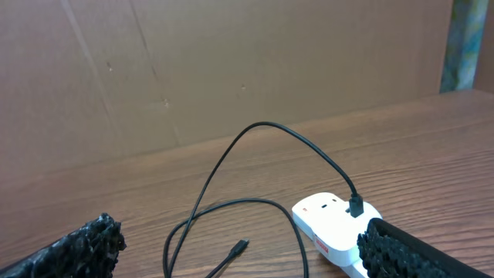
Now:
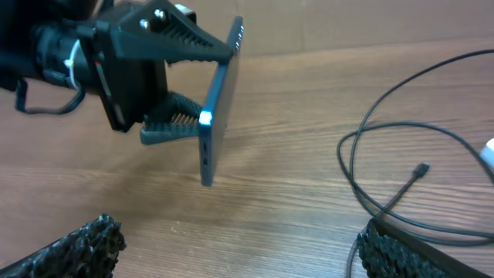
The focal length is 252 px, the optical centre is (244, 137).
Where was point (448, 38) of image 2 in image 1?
[294, 122]
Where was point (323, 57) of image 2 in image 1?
[192, 149]
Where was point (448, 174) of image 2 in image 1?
[264, 247]
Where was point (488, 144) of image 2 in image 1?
[293, 210]
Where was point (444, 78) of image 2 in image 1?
[284, 154]
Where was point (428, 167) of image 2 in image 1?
[246, 243]
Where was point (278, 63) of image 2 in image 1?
[151, 160]
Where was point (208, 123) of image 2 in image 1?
moved
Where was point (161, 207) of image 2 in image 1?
out of view
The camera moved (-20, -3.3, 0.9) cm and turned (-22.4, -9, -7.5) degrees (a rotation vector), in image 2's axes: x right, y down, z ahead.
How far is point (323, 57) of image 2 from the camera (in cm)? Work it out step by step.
Same point in image 1: (192, 149)
Lens distortion: small
With the camera's turn undone = (192, 149) rotated by (22.4, 9, 7.5) degrees = (236, 43)
Parallax in x = 236 - 323 = -87 px
Pixels from centre = 236 - 244 = -8 px
Depth = (focal length · move right - pixels from centre · move ahead) / parallax = (252 · (-20) - (-8) · 0.9) / (-87) = (-5040 - (-7.2)) / (-87) = -5032.8 / (-87) = 57.8 cm
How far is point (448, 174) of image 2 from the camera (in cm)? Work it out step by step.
Same point in image 1: (264, 247)
Lens distortion: small
With the camera's turn undone = (264, 247) rotated by (22.4, 9, 7.5) degrees = (294, 147)
Parallax in x = 294 - 448 = -154 px
Pixels from centre = 294 - 244 = 50 px
Depth = (focal length · move right - pixels from centre · move ahead) / parallax = (252 · (-20) - 50 · 0.9) / (-154) = (-5040 - 45) / (-154) = -5085 / (-154) = 33.0 cm
